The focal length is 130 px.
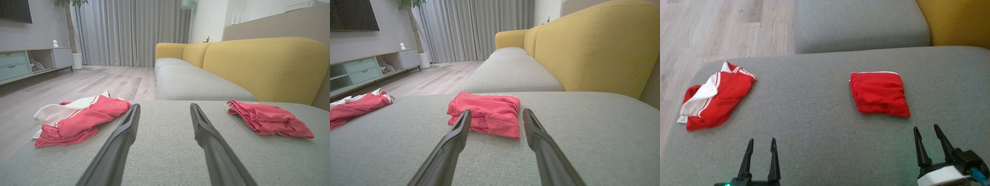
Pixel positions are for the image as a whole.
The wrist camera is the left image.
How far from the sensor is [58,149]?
0.250 metres

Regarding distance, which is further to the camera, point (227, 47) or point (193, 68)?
point (193, 68)

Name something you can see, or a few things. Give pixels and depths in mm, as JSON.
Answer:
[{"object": "TV cabinet", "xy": [25, 62], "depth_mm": 1548}, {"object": "neat square", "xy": [268, 118], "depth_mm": 287}, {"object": "white panel", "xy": [62, 112], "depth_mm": 288}]

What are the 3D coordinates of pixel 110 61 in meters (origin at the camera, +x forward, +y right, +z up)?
(3.536, -1.529, 1.057)

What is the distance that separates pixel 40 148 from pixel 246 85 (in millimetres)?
1064

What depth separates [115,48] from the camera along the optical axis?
3436 millimetres

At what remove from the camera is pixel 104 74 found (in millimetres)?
2510

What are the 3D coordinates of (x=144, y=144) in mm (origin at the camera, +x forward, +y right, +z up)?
(268, -44, -97)

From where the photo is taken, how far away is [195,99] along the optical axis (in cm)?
68.7

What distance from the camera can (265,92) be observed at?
28.89 inches

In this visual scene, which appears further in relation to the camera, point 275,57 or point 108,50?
point 108,50

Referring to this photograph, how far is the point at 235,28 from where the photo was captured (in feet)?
4.987

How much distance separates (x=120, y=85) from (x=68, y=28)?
6.413 feet

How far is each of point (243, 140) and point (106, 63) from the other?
389.3 centimetres

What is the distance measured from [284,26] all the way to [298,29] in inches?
4.88

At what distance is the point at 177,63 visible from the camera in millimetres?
1831

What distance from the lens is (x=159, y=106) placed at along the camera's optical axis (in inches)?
17.39

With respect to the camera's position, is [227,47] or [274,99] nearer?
[274,99]
